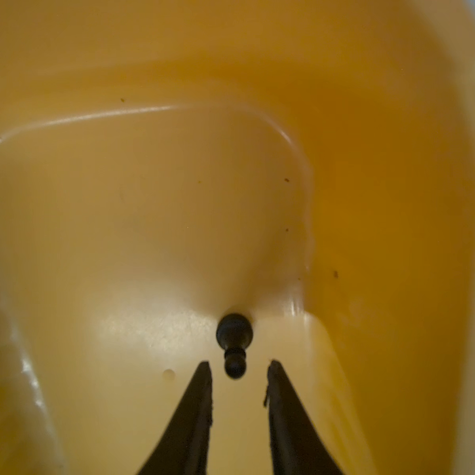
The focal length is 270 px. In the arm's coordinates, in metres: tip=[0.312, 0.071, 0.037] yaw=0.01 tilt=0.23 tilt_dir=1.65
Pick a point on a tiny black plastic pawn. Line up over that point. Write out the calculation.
Tiny black plastic pawn: pixel (235, 329)
Spot straight below the gripper: (234, 372)
Offset right in the image ≈ 0.000 m
Offset up in the image ≈ 0.007 m
Image right, in the arm's axes = (cos(yaw), sin(yaw)) = (cos(0.01), sin(0.01)) = (1.000, 0.010)
Image up, in the arm's axes = (-sin(yaw), cos(yaw)) = (-0.010, 1.000)
Move = offset right * image right + offset up * image up = 0.000 * (1.000, 0.010) + 0.007 * (-0.010, 1.000) = (0.000, 0.007) m
Goal = tip + move = (0.312, 0.071) + (0.000, 0.007) = (0.312, 0.078) m
Length of the move = sqrt(0.000^2 + 0.007^2) = 0.007 m
Lined up before the move (within 0.02 m)? 0.007 < 0.02, so yes
